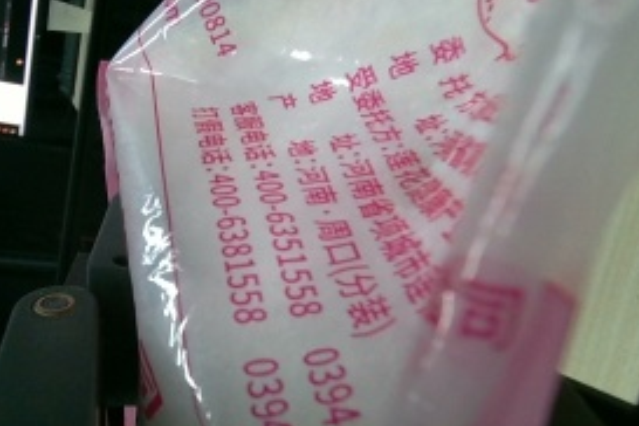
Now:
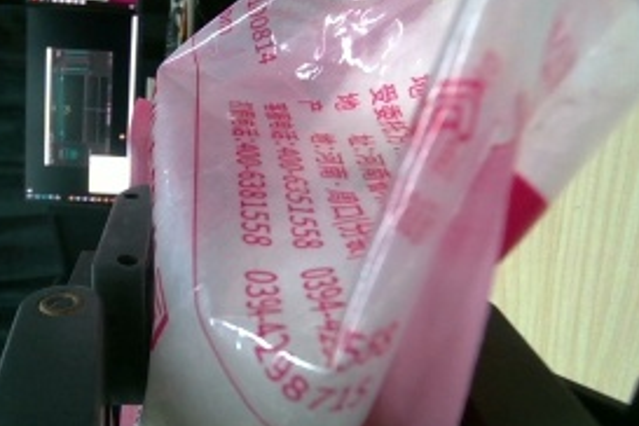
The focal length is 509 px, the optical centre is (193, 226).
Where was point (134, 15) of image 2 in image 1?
out of view
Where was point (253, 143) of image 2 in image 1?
moved
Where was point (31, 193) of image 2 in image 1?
out of view
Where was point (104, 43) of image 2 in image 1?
out of view
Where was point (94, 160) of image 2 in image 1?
out of view
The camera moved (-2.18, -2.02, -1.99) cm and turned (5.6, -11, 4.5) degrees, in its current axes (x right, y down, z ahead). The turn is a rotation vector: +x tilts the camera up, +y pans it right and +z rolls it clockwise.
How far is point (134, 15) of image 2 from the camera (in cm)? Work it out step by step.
In image 1: out of view, so can't triangulate
Estimated depth ≈ 178.6 cm
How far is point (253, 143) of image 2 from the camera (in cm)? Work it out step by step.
In image 1: it moved, so can't triangulate
Estimated depth ≈ 9.1 cm
